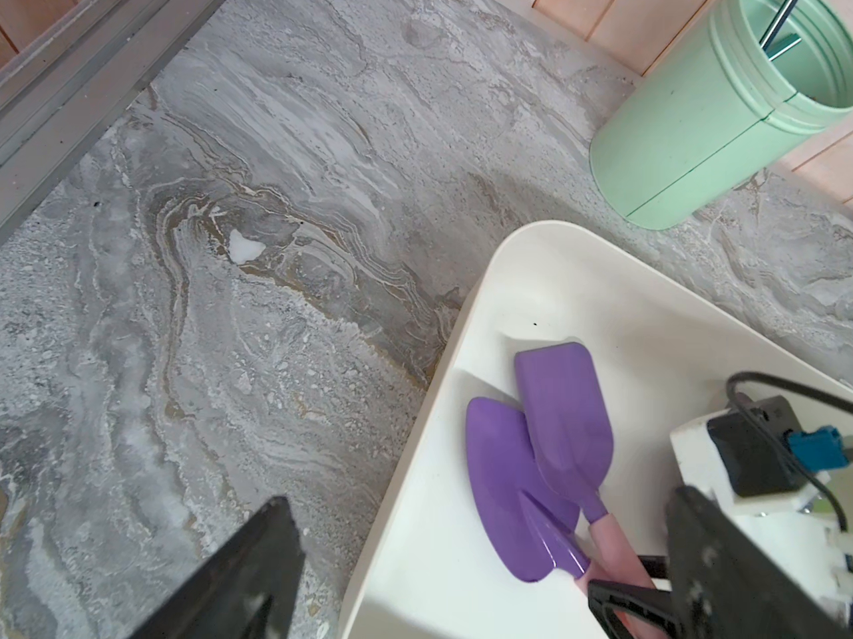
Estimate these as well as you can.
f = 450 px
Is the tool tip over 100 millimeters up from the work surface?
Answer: Yes
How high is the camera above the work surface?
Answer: It's 281 millimeters up.
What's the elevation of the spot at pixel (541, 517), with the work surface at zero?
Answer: Its height is 19 millimeters.
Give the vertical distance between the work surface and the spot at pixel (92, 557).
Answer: Its height is 0 millimeters.
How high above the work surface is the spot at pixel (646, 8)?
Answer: Its height is 42 millimeters.
